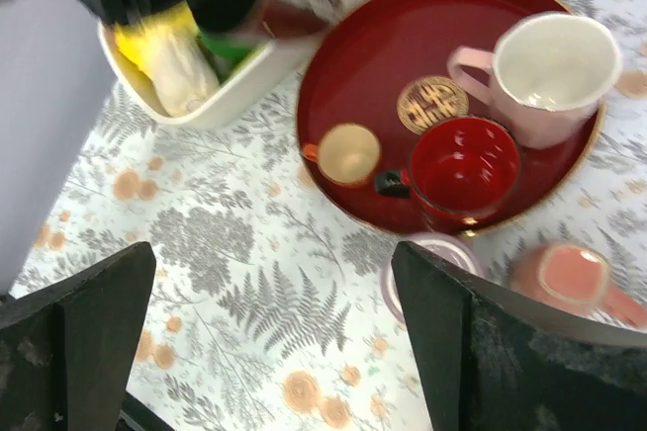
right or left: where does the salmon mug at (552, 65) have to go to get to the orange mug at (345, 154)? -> left
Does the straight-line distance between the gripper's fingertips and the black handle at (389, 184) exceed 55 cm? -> no
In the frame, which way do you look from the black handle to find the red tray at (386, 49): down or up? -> up
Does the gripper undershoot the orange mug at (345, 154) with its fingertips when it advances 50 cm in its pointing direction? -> no
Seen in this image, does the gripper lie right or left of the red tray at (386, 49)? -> left
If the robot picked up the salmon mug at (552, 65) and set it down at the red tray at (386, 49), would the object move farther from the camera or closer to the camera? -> farther
